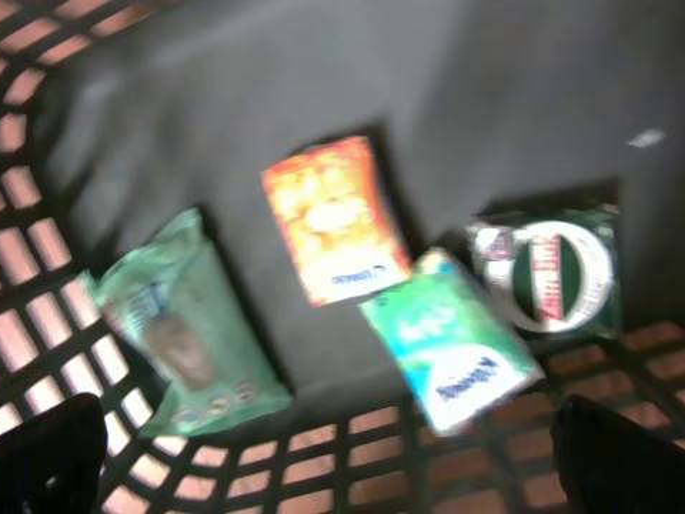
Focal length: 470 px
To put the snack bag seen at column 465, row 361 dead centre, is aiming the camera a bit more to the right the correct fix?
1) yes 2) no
1)
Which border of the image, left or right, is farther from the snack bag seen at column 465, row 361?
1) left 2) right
1)
